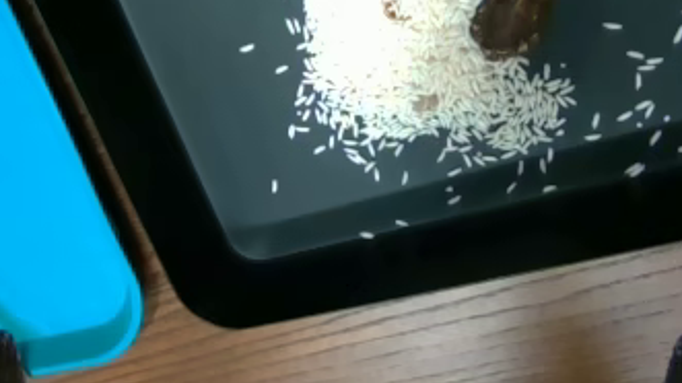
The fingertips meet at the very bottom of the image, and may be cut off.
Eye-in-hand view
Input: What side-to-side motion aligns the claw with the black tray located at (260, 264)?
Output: 4.0 cm left
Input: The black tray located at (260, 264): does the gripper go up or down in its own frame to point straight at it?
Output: Down
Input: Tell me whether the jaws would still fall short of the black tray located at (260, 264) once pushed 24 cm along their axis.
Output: No
